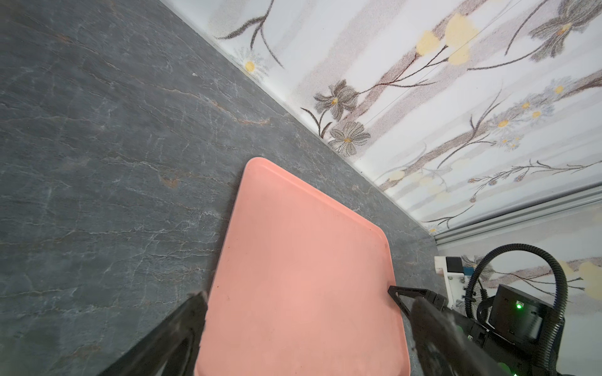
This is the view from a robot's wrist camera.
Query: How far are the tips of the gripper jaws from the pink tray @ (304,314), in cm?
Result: 22.2
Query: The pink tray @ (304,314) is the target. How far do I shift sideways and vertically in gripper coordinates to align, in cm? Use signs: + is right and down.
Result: -0.3, 18.6
